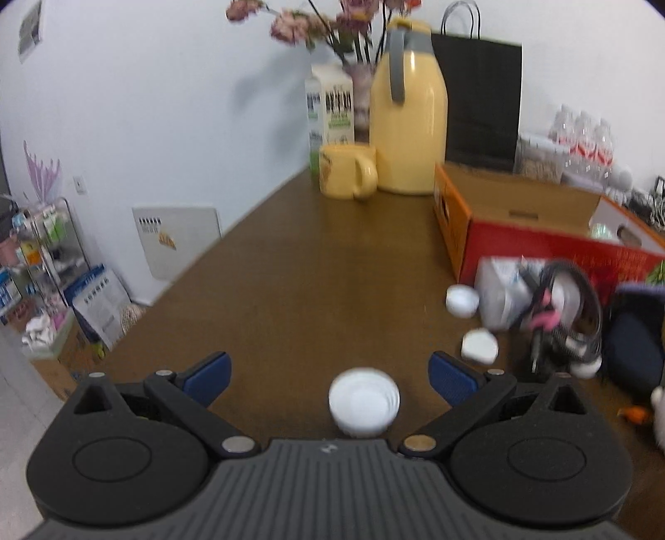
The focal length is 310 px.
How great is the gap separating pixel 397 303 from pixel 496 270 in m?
0.092

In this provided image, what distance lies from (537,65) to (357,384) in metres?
0.806

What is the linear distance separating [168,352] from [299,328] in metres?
0.111

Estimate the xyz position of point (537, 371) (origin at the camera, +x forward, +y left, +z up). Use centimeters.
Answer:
(16.7, -13.8, -6.2)

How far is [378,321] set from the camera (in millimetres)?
251

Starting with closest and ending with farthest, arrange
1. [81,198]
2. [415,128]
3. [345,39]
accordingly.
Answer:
[415,128] → [345,39] → [81,198]

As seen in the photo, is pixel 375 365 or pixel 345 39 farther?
pixel 345 39

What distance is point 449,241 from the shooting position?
1.093 ft

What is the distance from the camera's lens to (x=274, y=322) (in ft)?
0.831

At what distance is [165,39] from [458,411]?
1.104 m

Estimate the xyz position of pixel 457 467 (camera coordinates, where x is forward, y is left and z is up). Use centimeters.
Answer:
(5.0, -2.5, -3.8)

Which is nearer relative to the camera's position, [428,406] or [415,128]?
[428,406]

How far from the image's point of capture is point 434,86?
1.374 ft

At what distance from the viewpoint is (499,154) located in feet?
1.791

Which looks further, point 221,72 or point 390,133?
point 221,72

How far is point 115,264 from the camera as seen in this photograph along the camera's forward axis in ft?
4.049

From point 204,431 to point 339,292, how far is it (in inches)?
9.00

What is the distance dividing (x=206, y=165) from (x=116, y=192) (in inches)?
19.64

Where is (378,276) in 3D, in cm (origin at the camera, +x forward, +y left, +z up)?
(30.6, -4.7, 0.2)

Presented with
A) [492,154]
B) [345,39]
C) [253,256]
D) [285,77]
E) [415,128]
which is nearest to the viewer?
[253,256]

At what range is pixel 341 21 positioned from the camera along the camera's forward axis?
41.0 cm

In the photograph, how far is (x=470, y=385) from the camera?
0.322 feet

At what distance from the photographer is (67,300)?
1.053m
